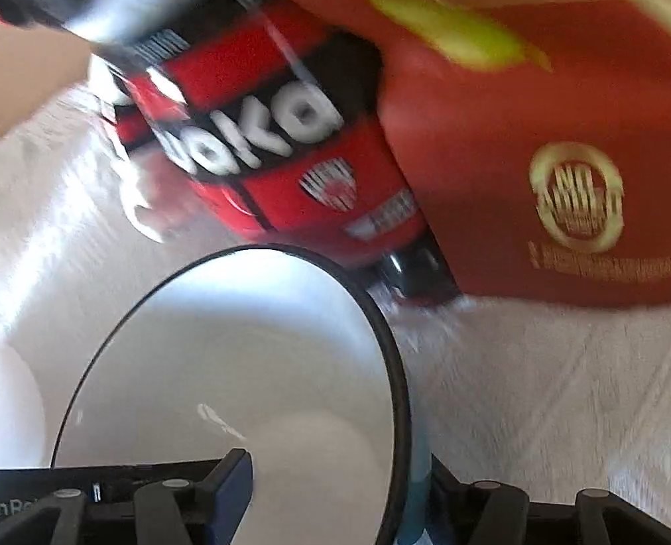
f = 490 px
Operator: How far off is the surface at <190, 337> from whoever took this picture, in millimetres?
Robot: About 162 mm.
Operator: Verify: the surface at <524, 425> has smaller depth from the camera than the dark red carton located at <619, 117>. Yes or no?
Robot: No.
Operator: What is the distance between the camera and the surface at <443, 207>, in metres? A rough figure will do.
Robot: About 0.15 m.
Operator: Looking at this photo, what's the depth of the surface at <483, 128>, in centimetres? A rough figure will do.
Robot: About 12 cm.
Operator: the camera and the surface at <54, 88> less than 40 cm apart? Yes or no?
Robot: Yes.
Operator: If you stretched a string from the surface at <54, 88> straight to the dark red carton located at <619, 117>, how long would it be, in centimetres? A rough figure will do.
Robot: About 33 cm.
